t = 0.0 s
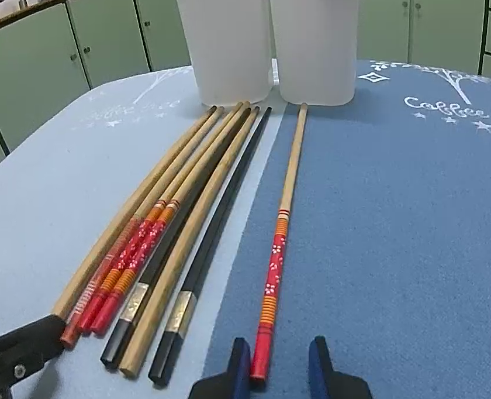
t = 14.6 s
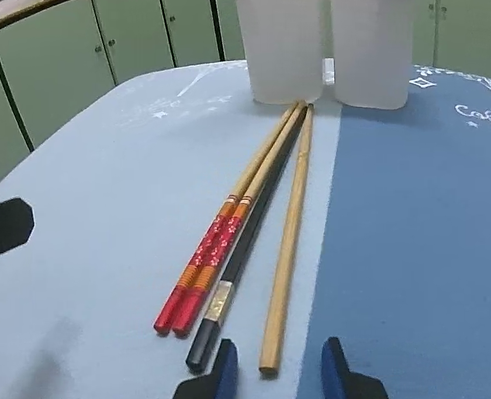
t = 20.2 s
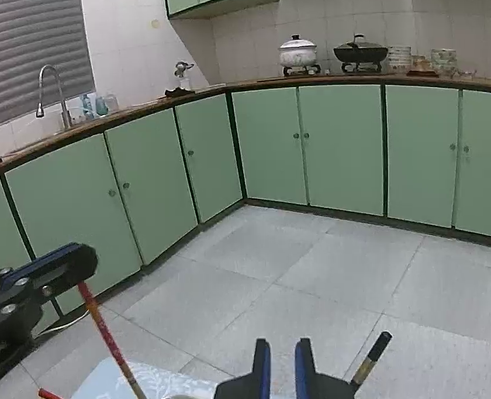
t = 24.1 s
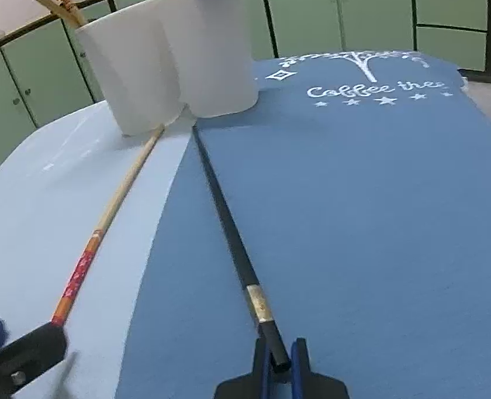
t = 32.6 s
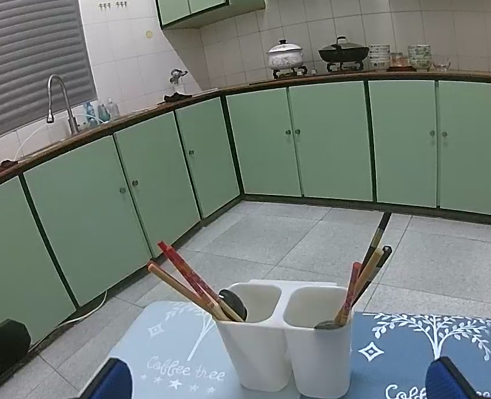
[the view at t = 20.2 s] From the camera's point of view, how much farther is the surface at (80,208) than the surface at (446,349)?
18.8 inches
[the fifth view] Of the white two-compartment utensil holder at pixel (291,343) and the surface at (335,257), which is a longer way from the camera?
The surface at (335,257)
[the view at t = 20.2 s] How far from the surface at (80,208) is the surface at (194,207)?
27.6 inches
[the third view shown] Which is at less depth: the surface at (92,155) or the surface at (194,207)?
The surface at (92,155)
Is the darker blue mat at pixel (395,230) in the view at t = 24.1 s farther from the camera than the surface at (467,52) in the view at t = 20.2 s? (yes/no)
No
